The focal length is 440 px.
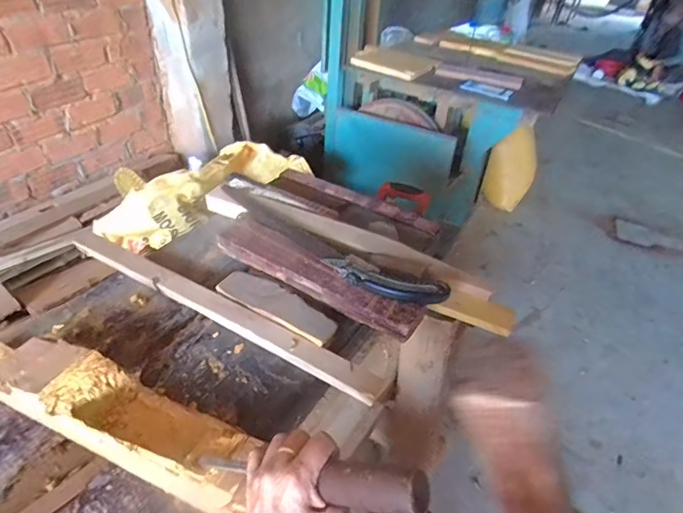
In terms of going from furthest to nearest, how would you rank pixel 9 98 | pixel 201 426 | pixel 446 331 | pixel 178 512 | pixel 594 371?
pixel 594 371 → pixel 9 98 → pixel 446 331 → pixel 201 426 → pixel 178 512

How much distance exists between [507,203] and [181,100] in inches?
64.41

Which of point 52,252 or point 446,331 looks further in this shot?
point 52,252

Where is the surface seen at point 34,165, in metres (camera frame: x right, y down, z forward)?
(-1.024, -0.305, 1.485)

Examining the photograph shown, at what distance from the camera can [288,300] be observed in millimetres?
674

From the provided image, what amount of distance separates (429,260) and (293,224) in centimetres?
25.4

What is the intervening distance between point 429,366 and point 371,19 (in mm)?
1730

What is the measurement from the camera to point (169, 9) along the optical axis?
1563mm

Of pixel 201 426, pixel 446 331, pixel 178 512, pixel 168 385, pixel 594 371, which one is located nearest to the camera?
pixel 178 512

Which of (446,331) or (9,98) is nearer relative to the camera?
(446,331)

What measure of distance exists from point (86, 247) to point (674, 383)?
1834 millimetres

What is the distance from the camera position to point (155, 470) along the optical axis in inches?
18.15

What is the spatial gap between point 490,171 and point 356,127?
73.4 cm

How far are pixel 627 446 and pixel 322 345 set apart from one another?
1194 millimetres

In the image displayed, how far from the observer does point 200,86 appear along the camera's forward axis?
5.601ft

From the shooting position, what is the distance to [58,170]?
1.557 meters

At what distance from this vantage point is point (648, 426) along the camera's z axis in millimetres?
1379

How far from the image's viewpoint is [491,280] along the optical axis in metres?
1.879

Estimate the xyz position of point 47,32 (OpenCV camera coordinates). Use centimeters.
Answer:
(-91.1, -69.5, 137.7)

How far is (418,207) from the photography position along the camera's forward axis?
151.3 centimetres

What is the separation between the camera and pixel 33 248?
1.370 m

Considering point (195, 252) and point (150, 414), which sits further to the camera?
point (195, 252)

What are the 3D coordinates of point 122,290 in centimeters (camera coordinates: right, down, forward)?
(-35.0, 5.5, 71.0)
